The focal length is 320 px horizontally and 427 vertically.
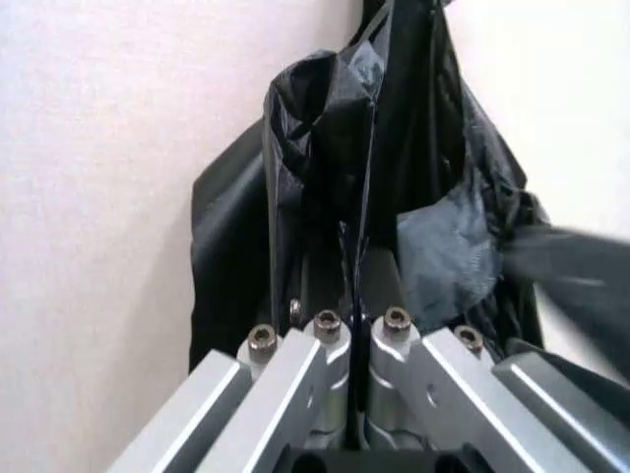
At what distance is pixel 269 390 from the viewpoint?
0.236ft

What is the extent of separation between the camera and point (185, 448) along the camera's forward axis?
0.213 ft

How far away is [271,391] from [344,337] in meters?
0.028

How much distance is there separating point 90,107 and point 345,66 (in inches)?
5.64

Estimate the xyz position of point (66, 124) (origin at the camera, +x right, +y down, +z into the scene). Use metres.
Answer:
(-0.129, -0.046, 0.168)

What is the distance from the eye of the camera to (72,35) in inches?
6.31

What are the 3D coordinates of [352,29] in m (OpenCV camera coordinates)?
(0.029, -0.106, 0.214)

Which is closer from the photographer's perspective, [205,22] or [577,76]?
[205,22]

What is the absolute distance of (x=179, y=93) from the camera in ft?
0.601

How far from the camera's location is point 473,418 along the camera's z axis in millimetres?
66

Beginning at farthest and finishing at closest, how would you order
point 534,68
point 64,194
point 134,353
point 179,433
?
point 534,68 → point 134,353 → point 64,194 → point 179,433

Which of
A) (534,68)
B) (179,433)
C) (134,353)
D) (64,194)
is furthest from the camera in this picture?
(534,68)

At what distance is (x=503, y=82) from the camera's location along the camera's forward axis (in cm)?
27.5

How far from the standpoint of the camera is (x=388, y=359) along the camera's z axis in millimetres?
88

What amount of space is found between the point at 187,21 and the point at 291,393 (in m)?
0.170

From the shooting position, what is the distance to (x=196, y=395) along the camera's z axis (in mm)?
74

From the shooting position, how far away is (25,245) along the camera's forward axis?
0.572ft

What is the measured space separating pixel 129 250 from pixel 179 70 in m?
0.086

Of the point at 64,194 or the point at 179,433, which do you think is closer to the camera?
the point at 179,433

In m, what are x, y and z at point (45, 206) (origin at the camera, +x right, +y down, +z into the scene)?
(-0.144, -0.014, 0.173)

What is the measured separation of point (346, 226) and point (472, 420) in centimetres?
6.7

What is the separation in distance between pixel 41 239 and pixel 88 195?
30 millimetres
